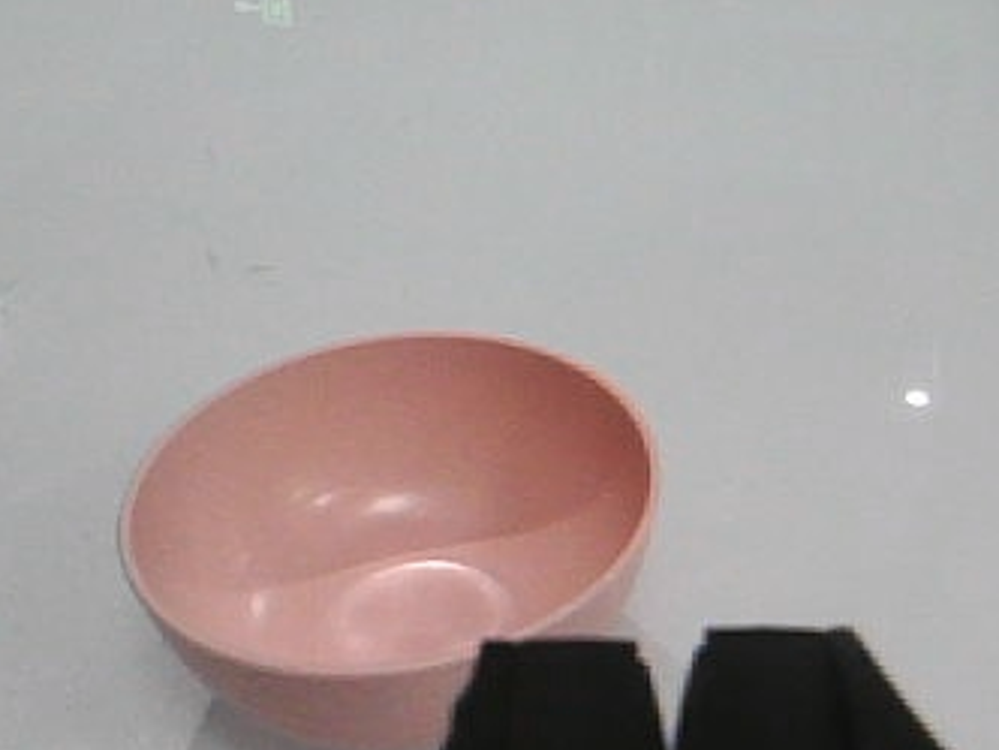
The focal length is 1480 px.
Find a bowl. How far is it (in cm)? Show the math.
Location: (386, 504)
Endpoints: (185, 661), (603, 382)
Apparent span = √((603 − 185)² + (661 − 382)²) = 503 px
True span ≈ 13.0 cm
Depth = focal length × true span ÷ apparent span = 1480 × 13.0 ÷ 503 = 38.3 cm
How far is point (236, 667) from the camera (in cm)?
32.6
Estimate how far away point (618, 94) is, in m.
0.703
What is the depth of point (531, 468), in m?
0.420
